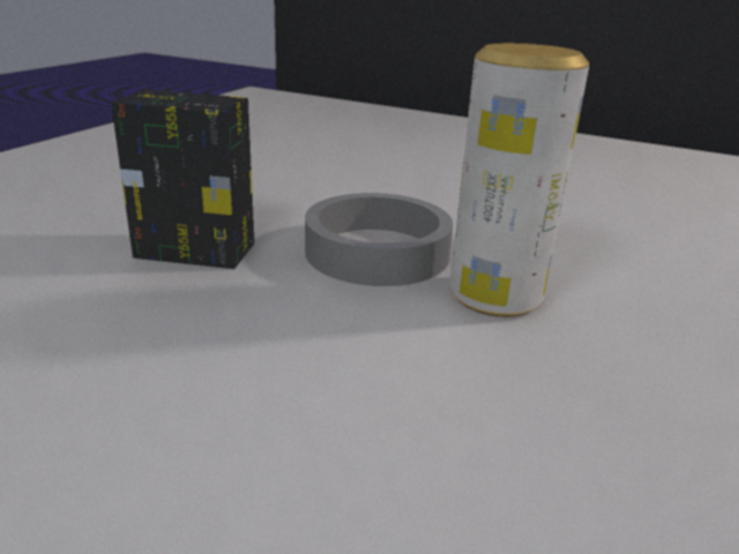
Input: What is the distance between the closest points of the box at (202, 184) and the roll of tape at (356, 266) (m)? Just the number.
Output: 0.03
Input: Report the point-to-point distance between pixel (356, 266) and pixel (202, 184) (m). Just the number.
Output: 0.10
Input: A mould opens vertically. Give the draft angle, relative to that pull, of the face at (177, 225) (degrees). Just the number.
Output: 0
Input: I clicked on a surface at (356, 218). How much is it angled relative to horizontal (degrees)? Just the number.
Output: 90
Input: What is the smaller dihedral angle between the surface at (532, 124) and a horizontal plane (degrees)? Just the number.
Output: 90
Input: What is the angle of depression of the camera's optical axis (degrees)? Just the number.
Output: 27
